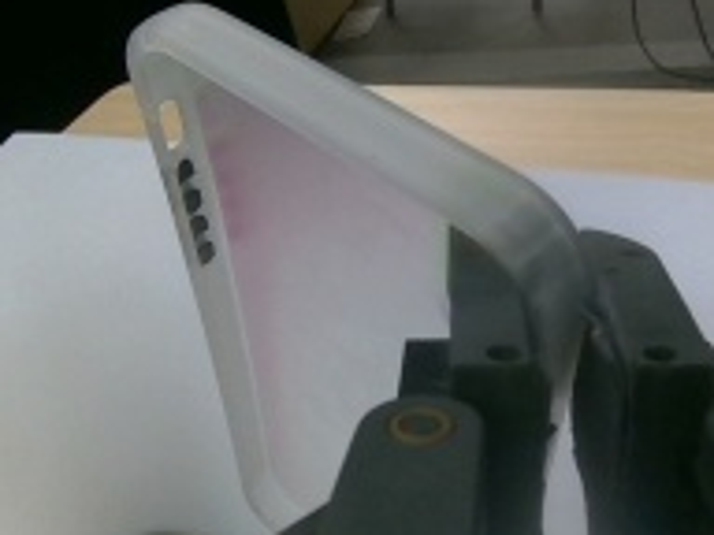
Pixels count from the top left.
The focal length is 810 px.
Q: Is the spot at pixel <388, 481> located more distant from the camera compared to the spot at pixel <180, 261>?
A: no
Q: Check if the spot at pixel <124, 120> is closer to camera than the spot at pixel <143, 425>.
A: no
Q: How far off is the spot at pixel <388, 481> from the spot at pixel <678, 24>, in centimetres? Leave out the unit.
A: 183.6
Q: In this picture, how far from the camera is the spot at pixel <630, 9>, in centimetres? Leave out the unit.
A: 177.9
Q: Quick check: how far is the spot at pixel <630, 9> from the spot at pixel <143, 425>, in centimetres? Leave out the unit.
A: 170.8
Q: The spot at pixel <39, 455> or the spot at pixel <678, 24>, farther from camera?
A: spot at pixel <678, 24>
